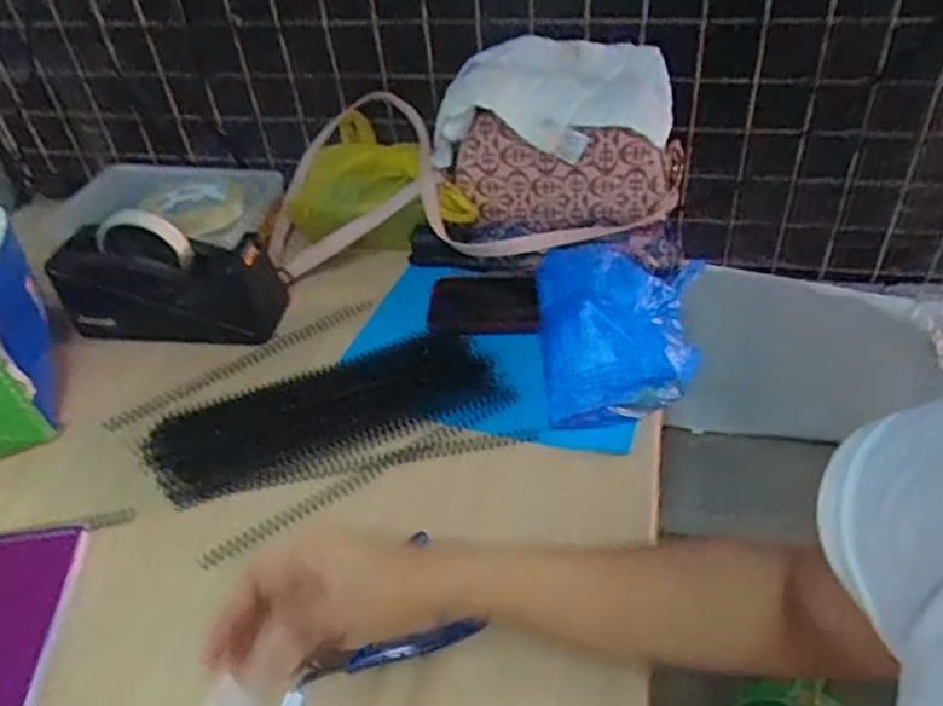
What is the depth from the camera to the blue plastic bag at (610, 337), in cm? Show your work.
Edge pixels: (598, 243), (598, 426)
Actual span across the line of sight ≈ 16.3 cm
Span in pixels = 426 - 243 = 183 px
Focal length ≈ 740 px
Depth = focal length × actual span / span in pixels = 740 × 16.3 / 183 = 65.9 cm
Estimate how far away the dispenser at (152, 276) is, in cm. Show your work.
Edge pixels: (48, 277), (288, 288)
Actual span across the line of sight ≈ 24.4 cm
Span in pixels = √((288 - 48)² + (288 - 277)²) = 240 px
Depth = focal length × actual span / span in pixels = 740 × 24.4 / 240 = 75.2 cm
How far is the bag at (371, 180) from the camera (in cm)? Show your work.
Edge pixels: (331, 143), (469, 224)
Actual span across the line of sight ≈ 18.2 cm
Span in pixels = √((469 - 331)² + (224 - 143)²) = 160 px
Depth = focal length × actual span / span in pixels = 740 × 18.2 / 160 = 84.2 cm
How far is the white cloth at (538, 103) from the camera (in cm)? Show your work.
Edge pixels: (437, 113), (673, 104)
Actual span across the line of sight ≈ 24.0 cm
Span in pixels = √((673 - 437)² + (113 - 104)²) = 236 px
Depth = focal length × actual span / span in pixels = 740 × 24.0 / 236 = 75.3 cm
